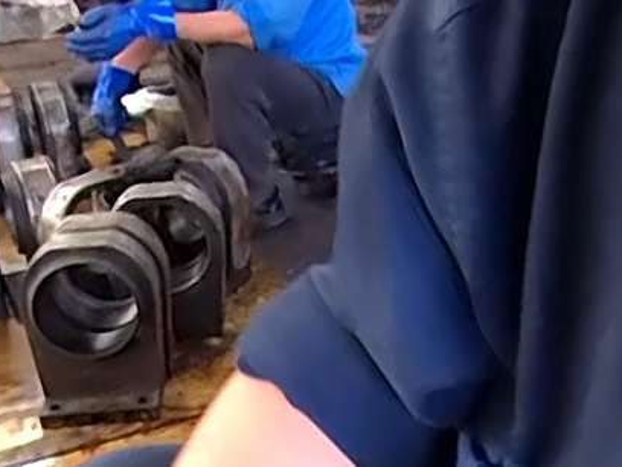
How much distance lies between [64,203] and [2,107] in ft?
2.957

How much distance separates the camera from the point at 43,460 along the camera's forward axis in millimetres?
1321

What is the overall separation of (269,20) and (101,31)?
1.197ft

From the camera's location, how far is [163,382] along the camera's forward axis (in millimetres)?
1458

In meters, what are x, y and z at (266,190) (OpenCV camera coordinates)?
(-0.116, -0.112, 2.216)

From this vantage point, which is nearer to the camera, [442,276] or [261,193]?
[442,276]

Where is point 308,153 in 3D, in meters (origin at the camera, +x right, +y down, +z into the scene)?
(-0.006, -0.223, 2.395)

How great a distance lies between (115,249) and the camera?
1385mm

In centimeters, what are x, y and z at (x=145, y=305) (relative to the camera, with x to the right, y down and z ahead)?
(-27.6, 12.1, 143.1)

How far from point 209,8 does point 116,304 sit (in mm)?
773

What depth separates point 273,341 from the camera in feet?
1.229

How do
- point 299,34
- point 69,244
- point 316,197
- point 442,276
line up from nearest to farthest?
point 442,276 → point 69,244 → point 299,34 → point 316,197

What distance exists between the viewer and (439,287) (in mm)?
310

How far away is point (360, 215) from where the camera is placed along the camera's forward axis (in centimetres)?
32.2

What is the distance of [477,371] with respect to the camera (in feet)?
1.036

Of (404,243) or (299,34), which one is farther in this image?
(299,34)

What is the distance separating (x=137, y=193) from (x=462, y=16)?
137.5 centimetres

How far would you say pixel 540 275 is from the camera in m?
0.281

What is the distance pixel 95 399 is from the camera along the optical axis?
141.2 cm

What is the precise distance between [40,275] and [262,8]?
2.708 feet

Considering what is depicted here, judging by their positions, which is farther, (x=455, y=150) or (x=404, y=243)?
(x=404, y=243)

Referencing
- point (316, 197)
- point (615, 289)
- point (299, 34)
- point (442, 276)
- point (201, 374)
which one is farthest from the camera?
point (316, 197)

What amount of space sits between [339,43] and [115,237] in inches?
38.50
